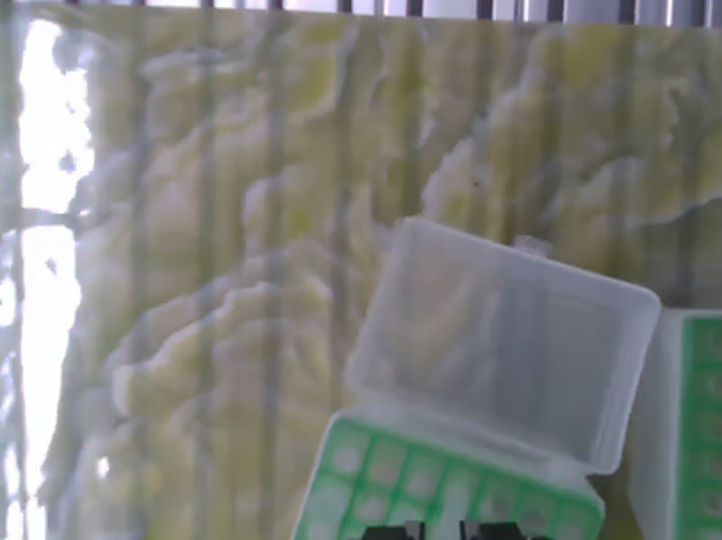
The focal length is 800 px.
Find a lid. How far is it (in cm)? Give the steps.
Location: (505, 341)
Edge pixels: (477, 434), (532, 256)
Apparent span = sqrt((532 - 477)^2 + (434 - 256)^2) = 186 px
Physical span ≈ 10.8 cm
Depth = focal length * physical span / apparent span = 800 * 10.8 / 186 = 46.5 cm
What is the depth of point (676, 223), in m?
0.456
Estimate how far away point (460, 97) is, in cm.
45.6
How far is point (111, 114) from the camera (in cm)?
46.5
